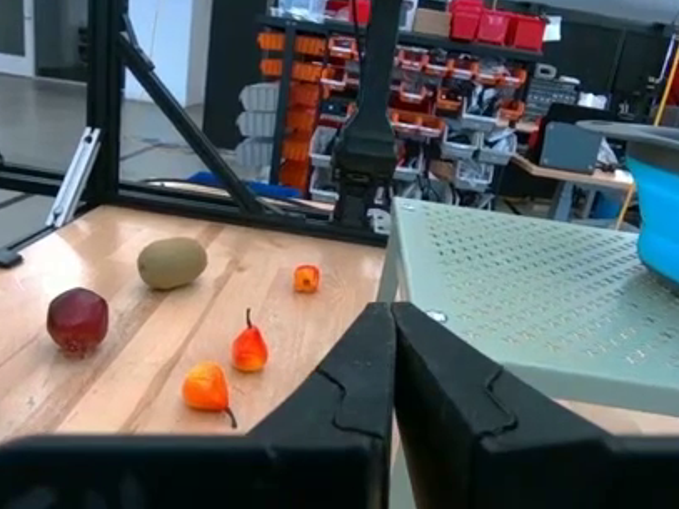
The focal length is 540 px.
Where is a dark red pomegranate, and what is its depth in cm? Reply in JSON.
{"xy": [77, 312], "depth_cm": 40.8}
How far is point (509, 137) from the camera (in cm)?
237.5
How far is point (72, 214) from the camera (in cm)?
70.7
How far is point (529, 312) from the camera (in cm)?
24.2
